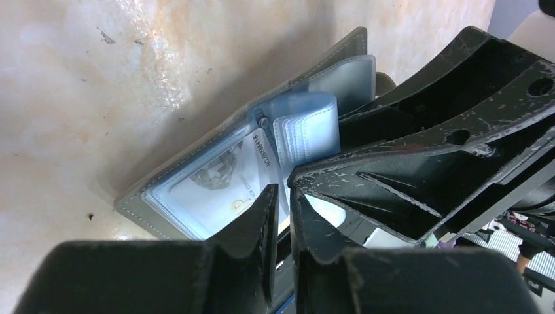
| the surface at [23, 193] depth estimate | 0.11 m |
| the surface at [39, 222] distance from lens | 0.11 m |
| the surface at [518, 95] depth | 0.11 m |
| the surface at [36, 26] depth from viewpoint | 0.09 m |
| the surface at [213, 159] depth estimate | 0.14 m |
| straight-line distance the surface at [218, 78] to the surface at [518, 95] | 0.13 m |
| measured distance the surface at [23, 193] to the surface at [322, 150] | 0.13 m |
